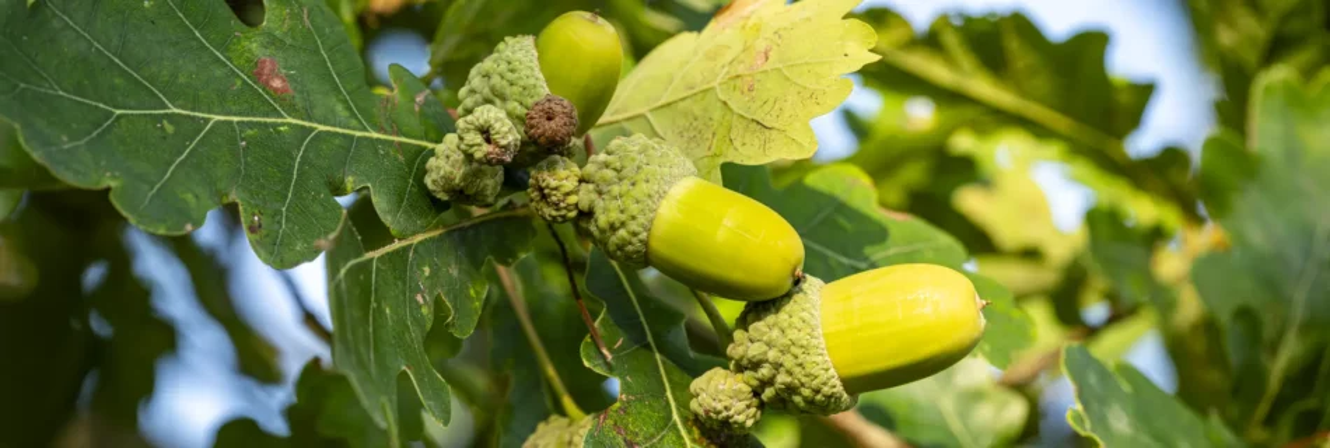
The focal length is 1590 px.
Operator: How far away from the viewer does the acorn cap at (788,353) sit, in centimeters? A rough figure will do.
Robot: 20 centimeters
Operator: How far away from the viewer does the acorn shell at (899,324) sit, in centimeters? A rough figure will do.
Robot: 19 centimeters
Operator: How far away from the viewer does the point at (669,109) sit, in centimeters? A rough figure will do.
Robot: 22 centimeters
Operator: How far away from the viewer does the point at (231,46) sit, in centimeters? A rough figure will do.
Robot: 20 centimeters
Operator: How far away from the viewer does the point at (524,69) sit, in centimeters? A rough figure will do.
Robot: 20 centimeters
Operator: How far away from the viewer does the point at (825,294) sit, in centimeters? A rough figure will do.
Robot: 20 centimeters
